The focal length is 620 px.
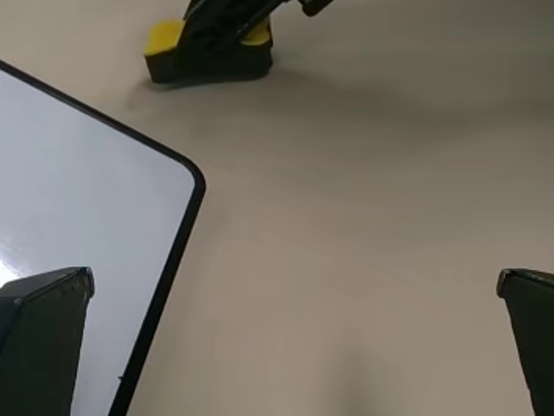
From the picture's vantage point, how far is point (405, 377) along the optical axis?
0.186m

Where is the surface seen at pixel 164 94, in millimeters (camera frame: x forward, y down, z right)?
(364, -67, -67)

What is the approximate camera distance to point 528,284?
9.8 cm

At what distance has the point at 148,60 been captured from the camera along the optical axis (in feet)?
1.154

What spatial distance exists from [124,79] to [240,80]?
8.1 cm

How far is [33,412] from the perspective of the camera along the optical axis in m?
0.071

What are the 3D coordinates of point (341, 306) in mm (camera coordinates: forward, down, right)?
(212, 34, 22)

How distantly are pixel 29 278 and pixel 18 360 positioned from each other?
2.6 cm

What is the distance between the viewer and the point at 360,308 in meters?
0.210

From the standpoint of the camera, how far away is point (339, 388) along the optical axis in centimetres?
18.7

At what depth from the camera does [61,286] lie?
8.8 centimetres

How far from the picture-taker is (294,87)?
0.343 m

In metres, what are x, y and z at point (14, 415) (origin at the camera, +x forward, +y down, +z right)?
(0.066, 0.023, -0.029)

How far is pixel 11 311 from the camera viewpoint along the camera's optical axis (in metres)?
0.072

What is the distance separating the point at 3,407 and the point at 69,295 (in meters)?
0.029
